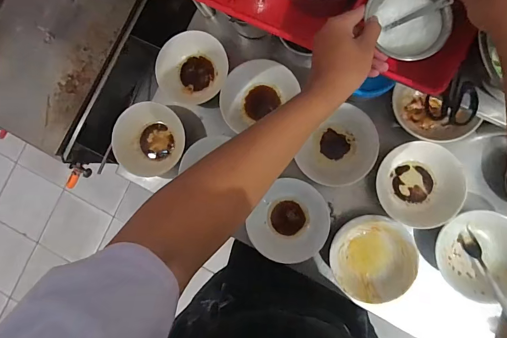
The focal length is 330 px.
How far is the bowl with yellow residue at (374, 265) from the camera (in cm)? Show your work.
Opposite edges: (329, 260), (419, 260)
Actual size ≈ 17.0 cm
Size in the image = 419 - 329 = 90 px
Depth = focal length * actual size / size in the image = 330 * 17.0 / 90 = 62.3 cm
